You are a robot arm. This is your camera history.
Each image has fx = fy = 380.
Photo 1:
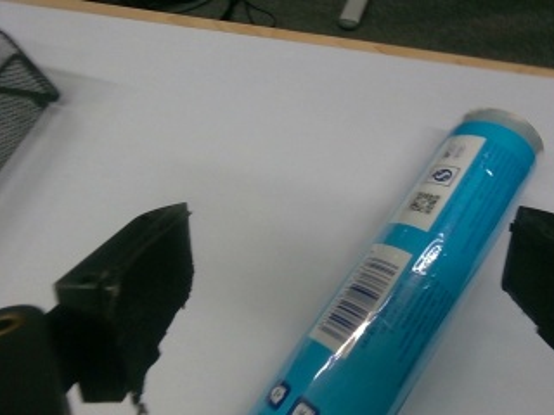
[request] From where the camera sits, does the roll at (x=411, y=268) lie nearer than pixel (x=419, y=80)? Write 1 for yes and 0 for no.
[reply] 1
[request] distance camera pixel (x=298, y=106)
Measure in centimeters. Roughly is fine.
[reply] ~32 cm.
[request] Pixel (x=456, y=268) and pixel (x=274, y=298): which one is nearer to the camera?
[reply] Pixel (x=456, y=268).
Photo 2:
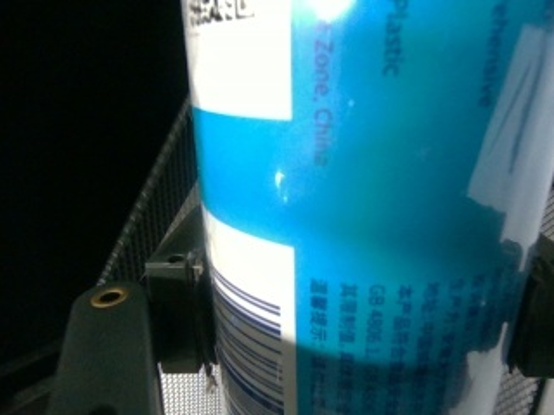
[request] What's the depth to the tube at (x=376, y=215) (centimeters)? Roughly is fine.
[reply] ~5 cm.
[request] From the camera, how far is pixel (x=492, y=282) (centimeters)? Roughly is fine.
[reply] ~6 cm.
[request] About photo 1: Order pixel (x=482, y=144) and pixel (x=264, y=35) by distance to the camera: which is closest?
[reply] Pixel (x=482, y=144).
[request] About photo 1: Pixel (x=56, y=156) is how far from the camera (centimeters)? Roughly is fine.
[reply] ~32 cm.
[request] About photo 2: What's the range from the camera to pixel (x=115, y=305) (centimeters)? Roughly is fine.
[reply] ~7 cm.
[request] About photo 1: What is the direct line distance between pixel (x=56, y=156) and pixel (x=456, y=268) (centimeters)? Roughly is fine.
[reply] ~31 cm.
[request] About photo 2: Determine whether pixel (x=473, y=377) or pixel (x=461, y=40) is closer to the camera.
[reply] Pixel (x=461, y=40).
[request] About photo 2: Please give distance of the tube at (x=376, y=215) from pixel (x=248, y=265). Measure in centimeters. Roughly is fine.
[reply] ~2 cm.
